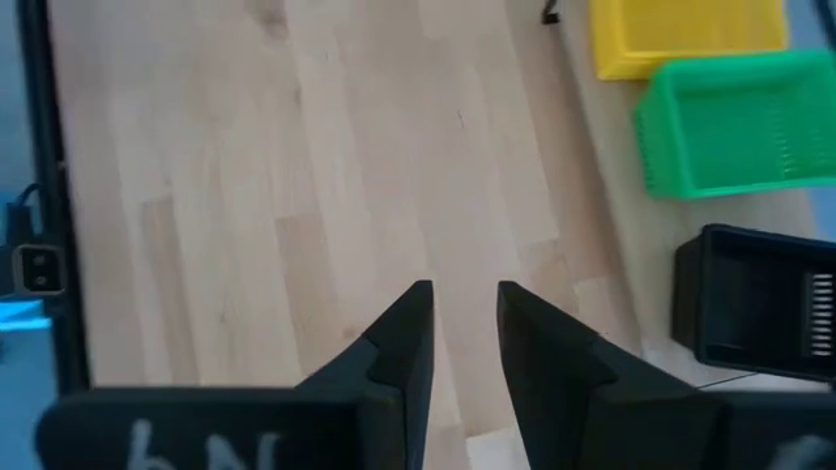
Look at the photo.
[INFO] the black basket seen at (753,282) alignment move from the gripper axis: 320 mm to the right, 131 mm down.
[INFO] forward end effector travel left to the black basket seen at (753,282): 269 mm.
